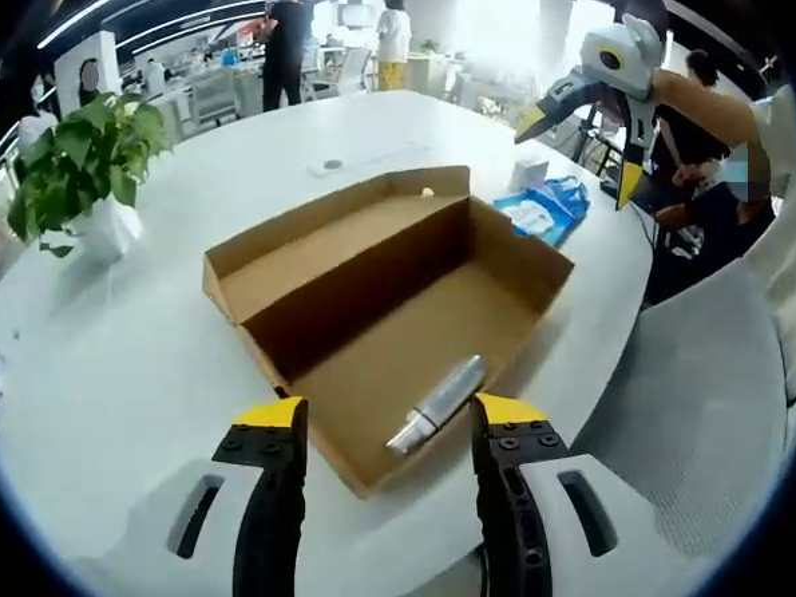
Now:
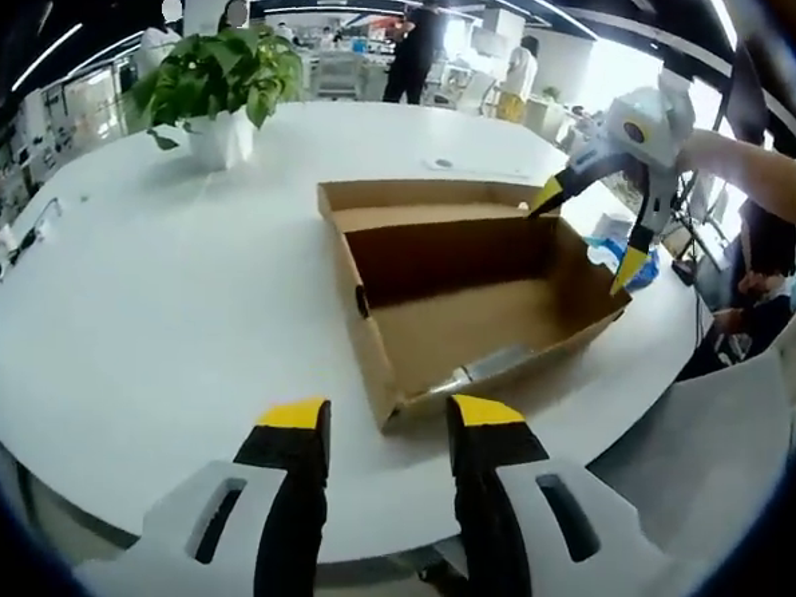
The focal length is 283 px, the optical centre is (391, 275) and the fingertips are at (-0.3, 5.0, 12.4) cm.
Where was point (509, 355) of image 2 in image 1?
[465, 377]
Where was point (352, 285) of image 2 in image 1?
[269, 382]
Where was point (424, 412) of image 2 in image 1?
[397, 470]
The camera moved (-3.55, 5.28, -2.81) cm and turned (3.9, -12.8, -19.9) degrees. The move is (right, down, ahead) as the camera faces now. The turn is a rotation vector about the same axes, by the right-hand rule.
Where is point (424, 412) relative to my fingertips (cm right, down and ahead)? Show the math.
In image 1: (397, 470)
Lens distortion: too large to triangulate
Estimated depth ≈ 19.4 cm
Right of the camera ≈ 2.5 cm
Down from the camera ≈ 10.4 cm
From the fingertips = (right, down, depth) - fingertips = (2.5, 10.4, 19.4) - (-0.3, 5.0, 12.4) = (2.8, 5.4, 7.0) cm
Is that point where the fingertips would close? no
